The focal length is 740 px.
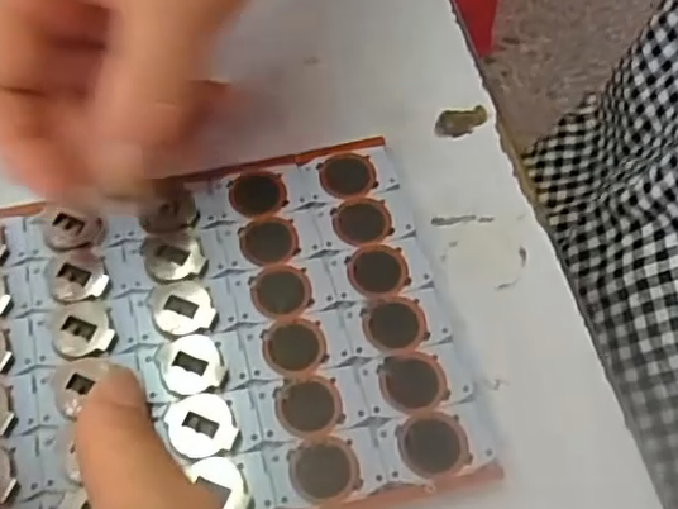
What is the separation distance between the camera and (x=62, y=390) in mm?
202

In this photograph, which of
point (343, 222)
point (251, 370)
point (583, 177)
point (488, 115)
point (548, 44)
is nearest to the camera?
point (251, 370)

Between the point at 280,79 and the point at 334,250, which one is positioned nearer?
the point at 334,250

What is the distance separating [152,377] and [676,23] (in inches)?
8.62

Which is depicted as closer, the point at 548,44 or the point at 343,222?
the point at 343,222

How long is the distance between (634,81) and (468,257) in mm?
115

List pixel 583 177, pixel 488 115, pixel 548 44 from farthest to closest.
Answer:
pixel 548 44, pixel 583 177, pixel 488 115

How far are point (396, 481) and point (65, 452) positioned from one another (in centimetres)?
9.0

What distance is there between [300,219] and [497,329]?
2.73 inches

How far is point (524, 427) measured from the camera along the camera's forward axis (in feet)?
0.685

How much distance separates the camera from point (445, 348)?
8.48 inches

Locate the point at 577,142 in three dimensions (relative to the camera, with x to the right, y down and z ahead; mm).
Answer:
(106, -50, 338)

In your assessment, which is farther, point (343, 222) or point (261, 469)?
point (343, 222)

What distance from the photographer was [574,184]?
0.325 meters

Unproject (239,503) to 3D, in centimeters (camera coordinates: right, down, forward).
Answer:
(-2.6, 6.4, 18.9)

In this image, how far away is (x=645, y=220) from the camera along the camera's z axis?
0.257m

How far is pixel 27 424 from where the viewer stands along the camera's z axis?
199 millimetres

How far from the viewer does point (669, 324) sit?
0.789ft

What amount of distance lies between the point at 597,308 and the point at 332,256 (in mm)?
101

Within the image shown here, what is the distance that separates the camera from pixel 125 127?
19.4 cm

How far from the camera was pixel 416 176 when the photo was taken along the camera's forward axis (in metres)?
0.248

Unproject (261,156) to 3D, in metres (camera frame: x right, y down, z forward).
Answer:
(-0.026, -0.033, 0.247)

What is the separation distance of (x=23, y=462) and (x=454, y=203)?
0.152 meters
